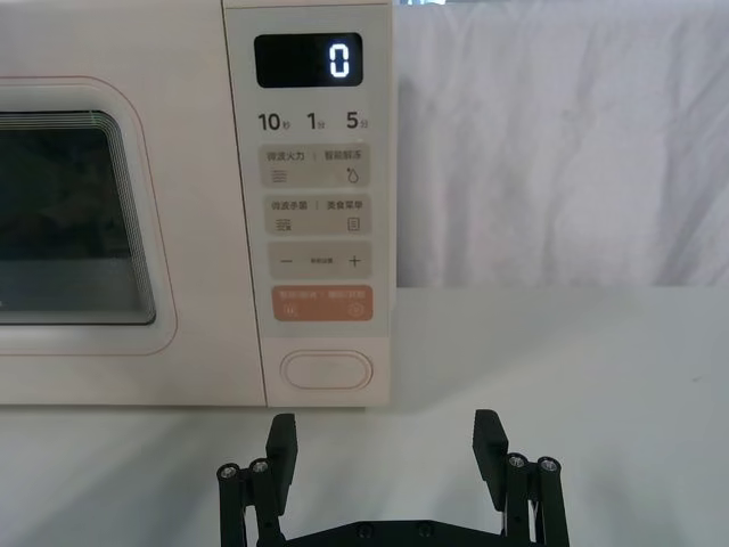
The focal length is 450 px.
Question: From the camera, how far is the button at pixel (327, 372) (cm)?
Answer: 28.2 centimetres

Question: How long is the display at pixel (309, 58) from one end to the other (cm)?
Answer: 5.2 centimetres

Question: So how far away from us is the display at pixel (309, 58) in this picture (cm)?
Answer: 21.6 centimetres

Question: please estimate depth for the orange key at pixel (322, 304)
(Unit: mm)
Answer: 264 millimetres

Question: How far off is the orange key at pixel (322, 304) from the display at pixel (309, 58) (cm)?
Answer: 13.1 centimetres

